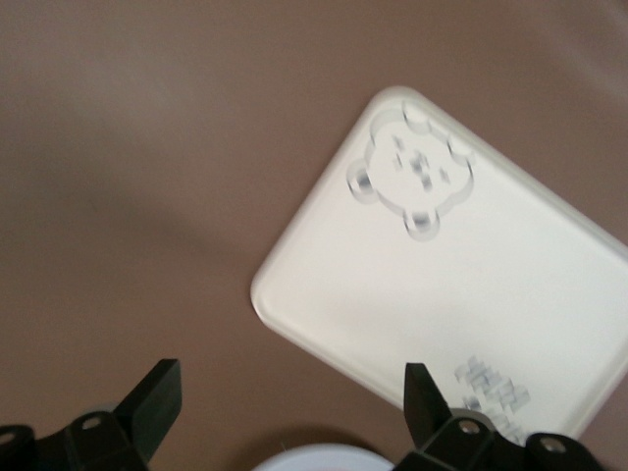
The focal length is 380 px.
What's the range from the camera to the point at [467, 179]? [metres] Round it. 0.38 metres.
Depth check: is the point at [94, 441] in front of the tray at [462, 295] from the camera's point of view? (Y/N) Y.
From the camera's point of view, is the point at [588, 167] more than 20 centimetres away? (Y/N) Y.
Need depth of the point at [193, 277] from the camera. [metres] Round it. 0.38 metres.
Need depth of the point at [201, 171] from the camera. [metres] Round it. 0.37 metres.
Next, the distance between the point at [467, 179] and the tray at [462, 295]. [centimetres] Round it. 12 centimetres.
